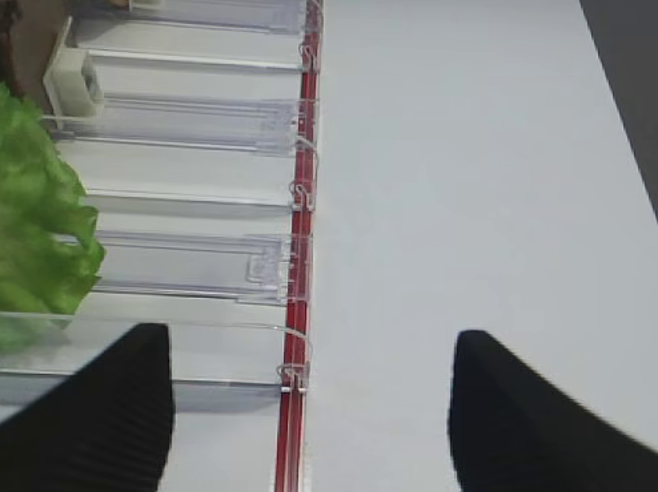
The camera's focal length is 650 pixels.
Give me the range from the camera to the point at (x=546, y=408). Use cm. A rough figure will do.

Roughly 9 cm.

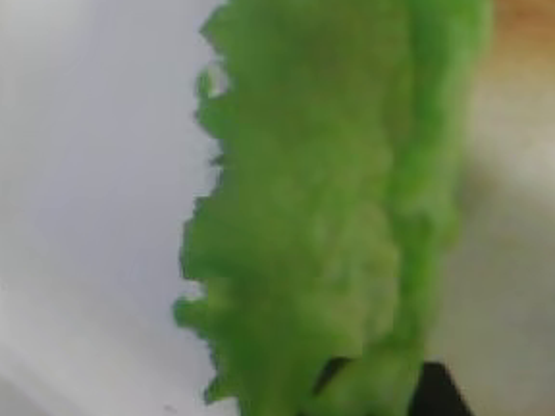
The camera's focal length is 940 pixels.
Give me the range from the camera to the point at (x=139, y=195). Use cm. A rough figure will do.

Roughly 20 cm.

